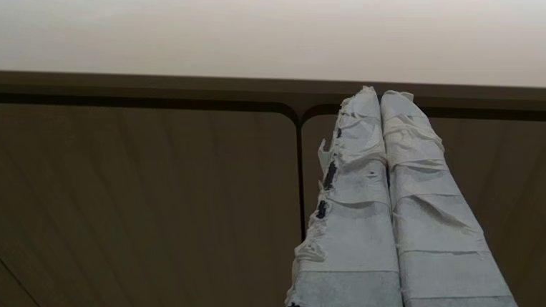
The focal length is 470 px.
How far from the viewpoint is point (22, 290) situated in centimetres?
71.3

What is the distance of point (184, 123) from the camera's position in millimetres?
450

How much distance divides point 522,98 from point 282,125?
0.217 meters

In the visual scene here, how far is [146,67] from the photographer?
0.430 meters

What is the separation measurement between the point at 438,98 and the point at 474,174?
0.102 m

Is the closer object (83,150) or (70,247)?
(83,150)

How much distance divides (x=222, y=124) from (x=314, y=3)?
0.575 ft

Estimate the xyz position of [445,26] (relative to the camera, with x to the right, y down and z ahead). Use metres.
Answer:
(0.177, -0.132, 0.456)

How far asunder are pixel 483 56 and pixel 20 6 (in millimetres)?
484

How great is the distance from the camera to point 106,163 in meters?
0.502

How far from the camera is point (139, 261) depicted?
0.625 metres

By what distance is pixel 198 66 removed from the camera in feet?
1.400

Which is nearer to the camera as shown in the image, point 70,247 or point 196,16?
point 196,16

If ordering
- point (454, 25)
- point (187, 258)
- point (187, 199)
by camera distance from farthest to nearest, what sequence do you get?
point (187, 258)
point (187, 199)
point (454, 25)

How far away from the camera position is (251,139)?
0.452 m

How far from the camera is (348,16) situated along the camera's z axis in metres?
0.479

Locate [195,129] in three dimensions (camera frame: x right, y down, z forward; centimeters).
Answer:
(-7.2, -2.3, 45.3)

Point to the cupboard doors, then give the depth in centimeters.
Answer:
(96, 216), 56.8 centimeters
